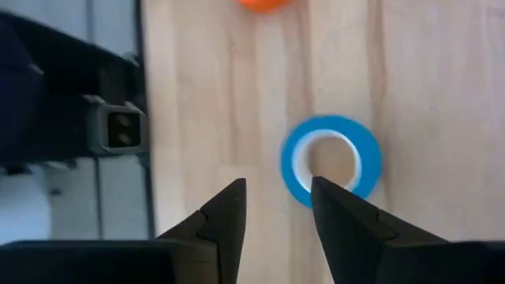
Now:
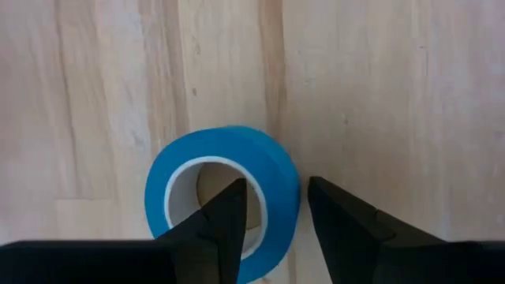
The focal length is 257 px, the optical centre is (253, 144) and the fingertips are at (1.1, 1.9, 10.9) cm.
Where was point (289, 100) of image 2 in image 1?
[388, 95]
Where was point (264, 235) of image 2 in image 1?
[361, 177]
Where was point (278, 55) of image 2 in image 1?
[380, 66]
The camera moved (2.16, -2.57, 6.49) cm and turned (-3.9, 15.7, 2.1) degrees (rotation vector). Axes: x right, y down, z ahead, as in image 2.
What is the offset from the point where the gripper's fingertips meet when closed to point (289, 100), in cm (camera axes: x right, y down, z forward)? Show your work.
Match in image 1: (388, 95)
Lens distortion: small
Without the rotation = (388, 95) rotated by (3.9, -15.7, -2.1) degrees = (307, 79)
Disparity in y = 79 - 100 = -21 px
Pixels from centre = 79 - 144 = -65 px
Depth = (focal length × move down - pixels from centre × move ahead) / disparity = (257 × (-2.57) - (-65) × 6.49) / (-21) = (-660.49 - (-421.85)) / (-21) = -238.64 / (-21) = 11.4 cm
Right of the camera = (x - centre x) × depth / focal length = (289 - 253) × 11.4 / 257 = 1.6 cm
Down from the camera = (y - centre y) × depth / focal length = (100 - 144) × 11.4 / 257 = -2.0 cm
From the fingertips = (right, down, depth) - fingertips = (1.6, -2.0, 11.4) - (1.1, 1.9, 10.9) = (0.5, -3.9, 0.5) cm
Is that point where the fingertips would close? no
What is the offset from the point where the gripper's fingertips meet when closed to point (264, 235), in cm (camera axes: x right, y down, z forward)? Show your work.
Match in image 1: (361, 177)
Lens distortion: small
Without the rotation = (361, 177) rotated by (3.9, -15.7, -2.1) degrees = (285, 155)
Disparity in y = 155 - 235 = -80 px
Pixels from centre = 155 - 144 = 11 px
Depth = (focal length × move down - pixels from centre × move ahead) / disparity = (257 × (-2.57) - 11 × 6.49) / (-80) = (-660.49 - 71.39) / (-80) = -731.88 / (-80) = 9.1 cm
Right of the camera = (x - centre x) × depth / focal length = (264 - 253) × 9.1 / 257 = 0.4 cm
Down from the camera = (y - centre y) × depth / focal length = (235 - 144) × 9.1 / 257 = 3.2 cm
From the fingertips = (right, down, depth) - fingertips = (0.4, 3.2, 9.1) - (1.1, 1.9, 10.9) = (-0.7, 1.3, -1.8) cm
Is that point where the fingertips would close? yes
